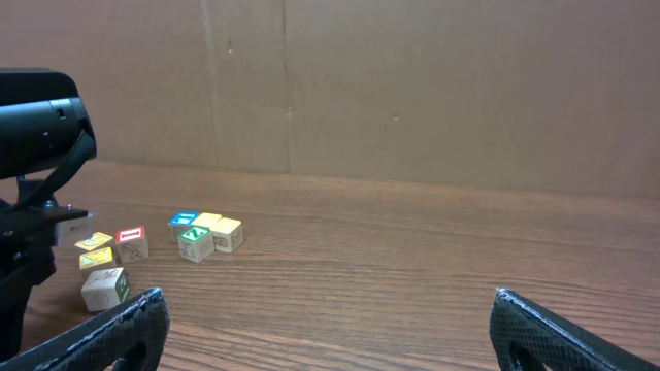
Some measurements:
Q1. Which direction, right or left, do you sweep the yellow block at [99, 257] to get it closer to the gripper, as the camera sees it?
A1. Right

Q2. If the image were rotated by four quarter turns, would the pale block at [131, 237] sit on the left or right?
A2. Left

